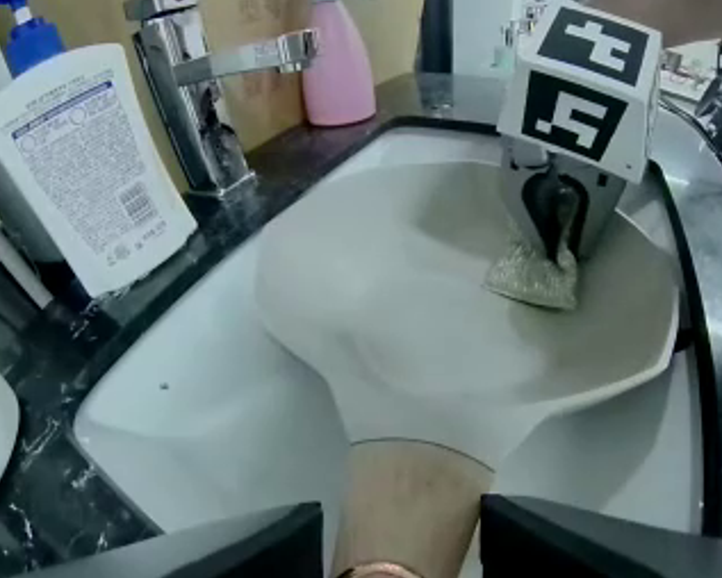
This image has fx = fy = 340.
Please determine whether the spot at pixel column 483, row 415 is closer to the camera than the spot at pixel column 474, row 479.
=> no
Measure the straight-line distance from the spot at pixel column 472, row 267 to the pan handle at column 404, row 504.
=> Estimated: 26.8 cm.
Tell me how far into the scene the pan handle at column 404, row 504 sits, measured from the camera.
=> It's 9.7 cm away.
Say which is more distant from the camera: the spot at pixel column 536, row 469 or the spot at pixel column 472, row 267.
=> Probably the spot at pixel column 472, row 267.
